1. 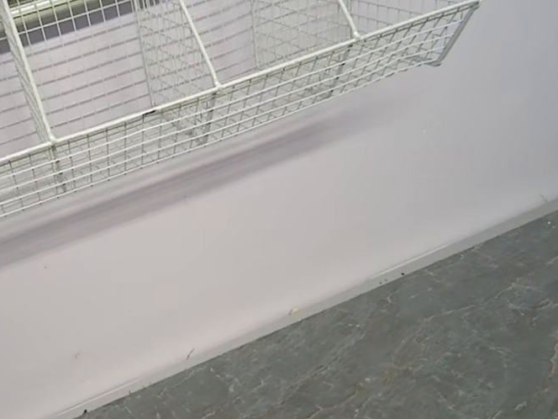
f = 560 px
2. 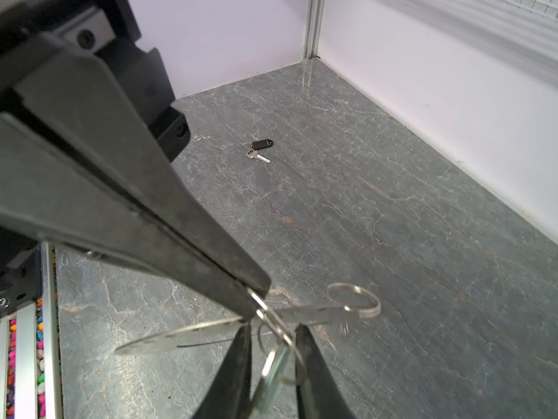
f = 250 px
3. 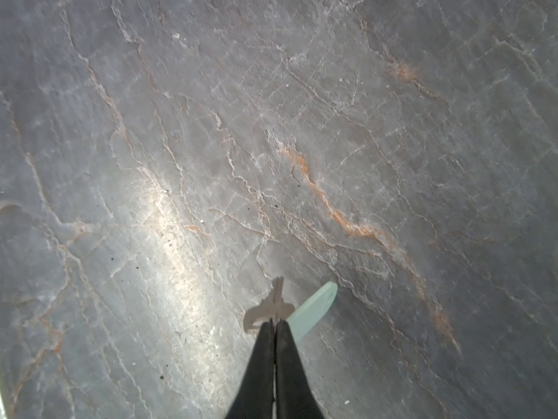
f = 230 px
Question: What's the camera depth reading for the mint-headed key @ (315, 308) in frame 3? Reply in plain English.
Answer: Maybe 16.1 cm.

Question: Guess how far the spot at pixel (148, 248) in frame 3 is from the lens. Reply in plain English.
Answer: That's 16.6 cm.

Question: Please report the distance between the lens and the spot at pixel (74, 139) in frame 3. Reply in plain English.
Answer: About 17.0 cm from the camera.

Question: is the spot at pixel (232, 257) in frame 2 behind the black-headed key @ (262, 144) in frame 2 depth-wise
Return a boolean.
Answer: false

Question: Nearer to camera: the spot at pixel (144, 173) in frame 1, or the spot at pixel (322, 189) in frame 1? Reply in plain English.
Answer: The spot at pixel (144, 173) in frame 1, I think.

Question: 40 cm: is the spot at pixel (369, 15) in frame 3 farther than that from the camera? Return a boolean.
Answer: false

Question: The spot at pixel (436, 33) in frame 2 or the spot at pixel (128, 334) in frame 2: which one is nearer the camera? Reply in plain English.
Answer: Going with the spot at pixel (128, 334) in frame 2.

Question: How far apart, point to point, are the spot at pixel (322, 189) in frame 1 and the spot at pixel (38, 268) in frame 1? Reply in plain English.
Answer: Approximately 32.6 cm.

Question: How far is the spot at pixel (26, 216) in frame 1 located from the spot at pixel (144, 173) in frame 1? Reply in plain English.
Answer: Roughly 12.5 cm in a straight line.

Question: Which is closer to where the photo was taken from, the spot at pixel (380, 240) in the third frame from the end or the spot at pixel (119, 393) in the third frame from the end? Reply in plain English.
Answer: Going with the spot at pixel (119, 393) in the third frame from the end.

